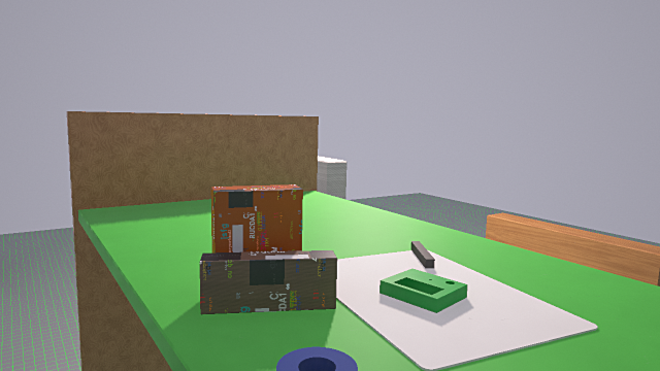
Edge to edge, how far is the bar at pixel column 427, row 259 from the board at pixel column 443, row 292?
Roughly 6.1 cm.
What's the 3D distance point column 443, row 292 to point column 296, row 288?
Roughly 17.8 cm.
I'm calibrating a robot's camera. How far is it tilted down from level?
Roughly 9°.
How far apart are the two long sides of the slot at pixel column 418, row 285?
Roughly 2.9 cm.
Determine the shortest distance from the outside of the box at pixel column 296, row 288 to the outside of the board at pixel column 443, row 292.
Roughly 6.4 cm.
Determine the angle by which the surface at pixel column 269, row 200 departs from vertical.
Roughly 0°.
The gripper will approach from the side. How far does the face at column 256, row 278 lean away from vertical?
Roughly 0°.
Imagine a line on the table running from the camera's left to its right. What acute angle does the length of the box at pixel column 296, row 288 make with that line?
Roughly 9°.
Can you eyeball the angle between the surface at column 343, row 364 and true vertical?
Roughly 90°.
